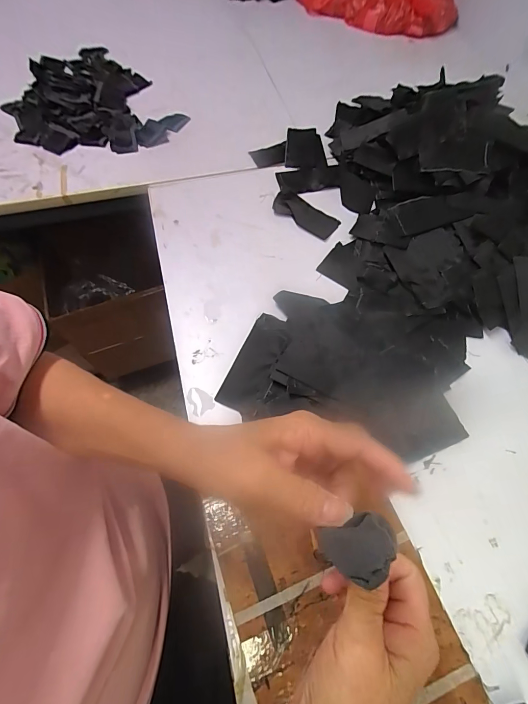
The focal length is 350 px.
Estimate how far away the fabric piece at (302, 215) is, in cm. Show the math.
Opposite edges: (274, 198), (334, 232)
True size: about 11.3 cm
Apparent size = sqrt((334 - 274)^2 + (232 - 198)^2) = 69 px
Distance from the camera = focal length * true size / apparent size = 350 * 11.3 / 69 = 57.3 cm
